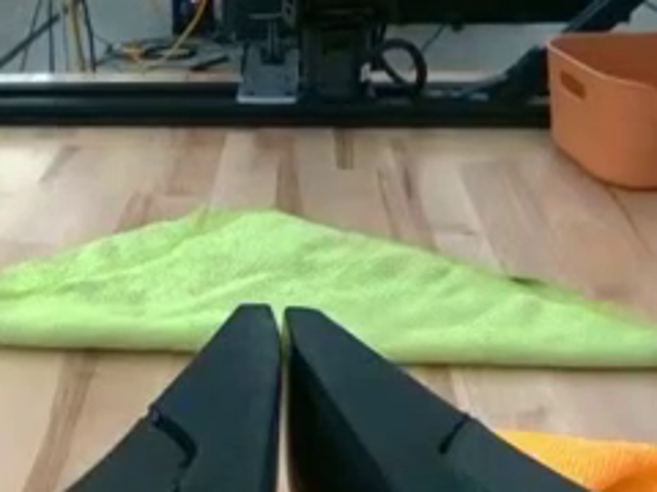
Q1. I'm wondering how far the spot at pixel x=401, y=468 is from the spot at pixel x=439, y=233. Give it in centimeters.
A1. roughly 45.5 centimeters

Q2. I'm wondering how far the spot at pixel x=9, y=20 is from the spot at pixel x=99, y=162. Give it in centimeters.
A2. roughly 346.4 centimeters

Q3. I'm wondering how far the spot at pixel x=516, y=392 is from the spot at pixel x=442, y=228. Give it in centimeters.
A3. roughly 15.4 centimeters

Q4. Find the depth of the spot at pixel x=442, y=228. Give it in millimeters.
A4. That's 527 millimeters.

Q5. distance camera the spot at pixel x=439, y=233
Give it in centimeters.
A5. Maybe 51.9 centimeters.

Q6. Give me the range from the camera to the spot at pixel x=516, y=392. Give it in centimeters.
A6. The camera is 39.2 centimeters from the spot at pixel x=516, y=392.

